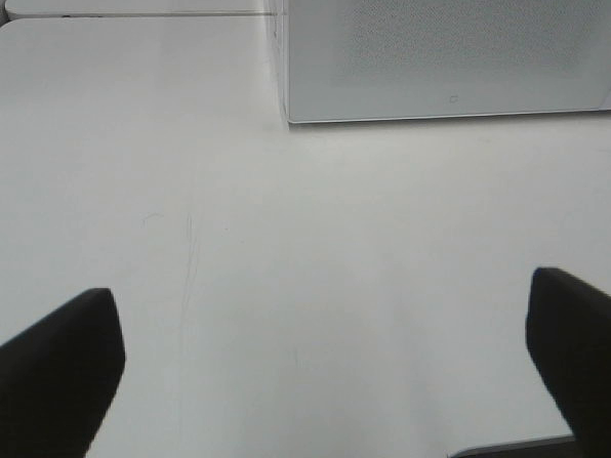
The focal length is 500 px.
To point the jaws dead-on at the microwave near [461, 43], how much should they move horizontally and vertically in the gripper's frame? 0.133m right, then 0.031m up.
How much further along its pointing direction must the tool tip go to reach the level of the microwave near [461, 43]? 0.392m.
